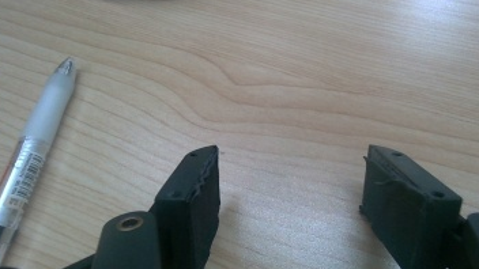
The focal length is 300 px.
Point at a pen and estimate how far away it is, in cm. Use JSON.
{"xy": [0, 218], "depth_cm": 10.8}
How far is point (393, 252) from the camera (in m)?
0.077
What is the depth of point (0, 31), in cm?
18.6
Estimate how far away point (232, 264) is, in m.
0.103
